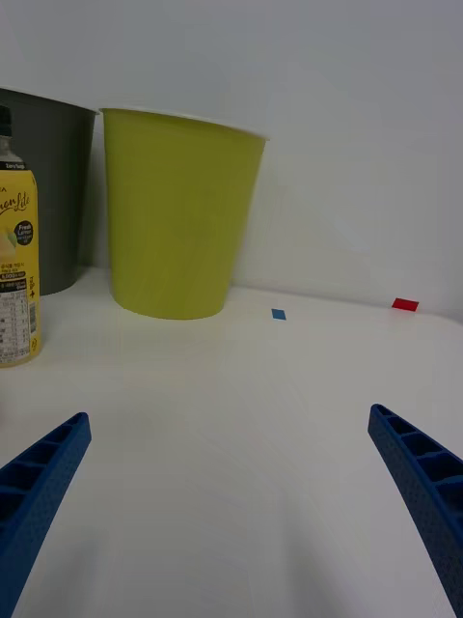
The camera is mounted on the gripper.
How much is the width of the light green bin at pixel <178, 209>? -> My estimate is 16.8cm.
Please give distance of the bottle at pixel <19, 316> from the light green bin at pixel <178, 209>. -> Best guess: 19.5cm.
So how far away from us is the light green bin at pixel <178, 209> in this picture? -> About 41.6cm.
Give the depth of the gray bin at pixel <57, 145> relative to the camera. -> Close to 41.0cm.
